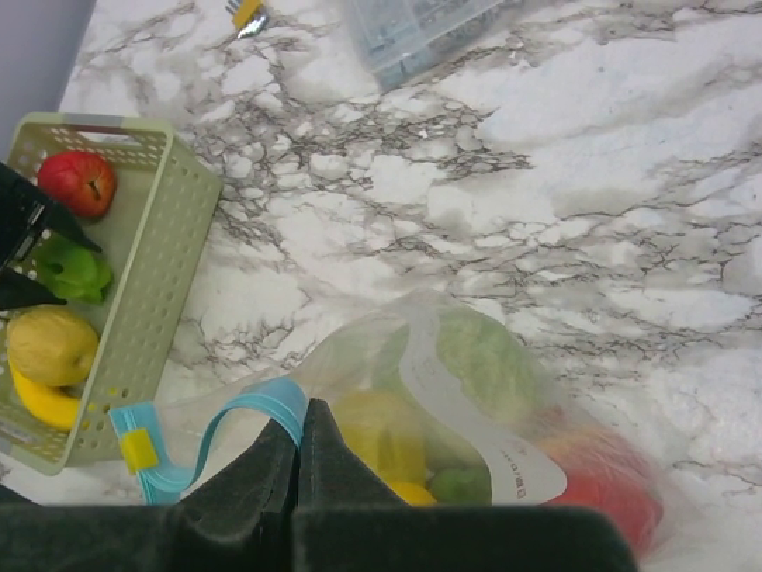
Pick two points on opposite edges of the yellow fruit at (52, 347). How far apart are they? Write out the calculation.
True size ≈ 7.2 cm
Edges: (52, 305), (52, 385)
Apparent size = 385 - 305 = 80 px
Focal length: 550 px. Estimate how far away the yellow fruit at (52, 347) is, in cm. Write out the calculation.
Depth = focal length * true size / apparent size = 550 * 7.2 / 80 = 49.5 cm
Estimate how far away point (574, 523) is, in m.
0.03
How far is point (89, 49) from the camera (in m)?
0.65
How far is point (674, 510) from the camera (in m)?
0.32
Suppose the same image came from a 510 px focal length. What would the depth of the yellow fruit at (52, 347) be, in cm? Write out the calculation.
Depth = focal length * true size / apparent size = 510 * 7.2 / 80 = 45.9 cm
